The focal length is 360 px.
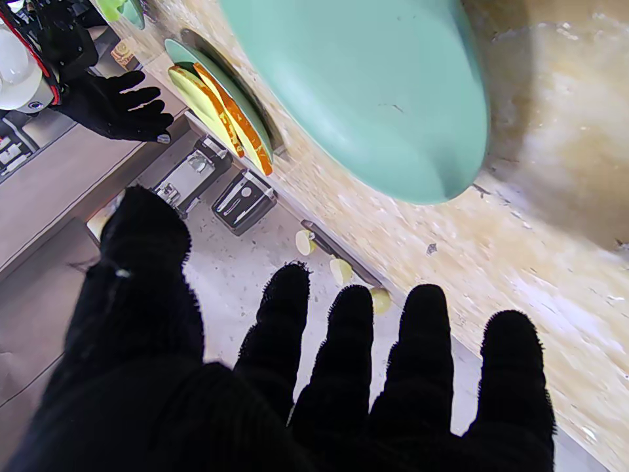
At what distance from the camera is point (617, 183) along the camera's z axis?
0.414ft

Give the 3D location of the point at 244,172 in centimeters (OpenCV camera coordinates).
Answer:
(-13.8, -12.5, 70.7)

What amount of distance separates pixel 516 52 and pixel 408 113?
5.8 cm

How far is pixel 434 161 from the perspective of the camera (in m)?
0.172

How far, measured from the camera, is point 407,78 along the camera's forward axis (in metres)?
0.156

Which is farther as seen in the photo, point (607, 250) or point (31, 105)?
point (31, 105)

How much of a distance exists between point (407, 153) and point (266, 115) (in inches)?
8.79

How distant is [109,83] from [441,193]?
45.5 centimetres

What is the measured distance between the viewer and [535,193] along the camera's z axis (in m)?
0.161

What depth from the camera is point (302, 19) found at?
185 mm

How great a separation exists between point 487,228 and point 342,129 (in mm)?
108

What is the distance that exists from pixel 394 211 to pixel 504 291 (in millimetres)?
103

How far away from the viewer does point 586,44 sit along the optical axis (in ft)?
0.333

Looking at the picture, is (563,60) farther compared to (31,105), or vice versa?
(31,105)

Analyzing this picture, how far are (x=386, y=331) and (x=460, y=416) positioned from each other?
14.9 cm

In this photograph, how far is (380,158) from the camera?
219 millimetres

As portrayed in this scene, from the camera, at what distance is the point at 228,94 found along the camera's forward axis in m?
0.369

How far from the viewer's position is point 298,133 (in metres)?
0.345

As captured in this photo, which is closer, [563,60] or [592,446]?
[563,60]

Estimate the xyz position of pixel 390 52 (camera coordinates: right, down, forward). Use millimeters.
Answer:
(32, -78, 154)

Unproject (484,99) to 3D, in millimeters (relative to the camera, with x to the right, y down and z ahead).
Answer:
(55, -44, 117)

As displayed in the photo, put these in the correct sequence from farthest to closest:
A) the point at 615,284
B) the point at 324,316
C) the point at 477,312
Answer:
1. the point at 324,316
2. the point at 477,312
3. the point at 615,284

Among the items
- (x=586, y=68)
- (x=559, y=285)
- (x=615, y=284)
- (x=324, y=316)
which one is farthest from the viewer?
(x=324, y=316)
